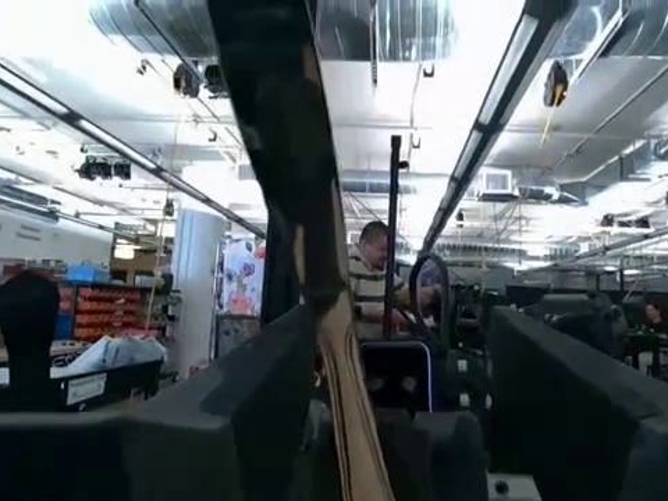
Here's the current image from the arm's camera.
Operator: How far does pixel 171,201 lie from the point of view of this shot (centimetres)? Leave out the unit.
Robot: 554
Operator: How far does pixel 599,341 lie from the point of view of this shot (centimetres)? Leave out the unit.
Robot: 39
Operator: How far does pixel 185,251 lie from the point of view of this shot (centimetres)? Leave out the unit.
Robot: 508
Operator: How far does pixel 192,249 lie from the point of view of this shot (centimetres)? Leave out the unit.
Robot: 510
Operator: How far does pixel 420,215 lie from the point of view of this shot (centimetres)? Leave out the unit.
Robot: 528
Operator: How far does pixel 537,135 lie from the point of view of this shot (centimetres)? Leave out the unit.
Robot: 428
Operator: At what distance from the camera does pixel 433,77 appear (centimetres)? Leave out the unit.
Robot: 332
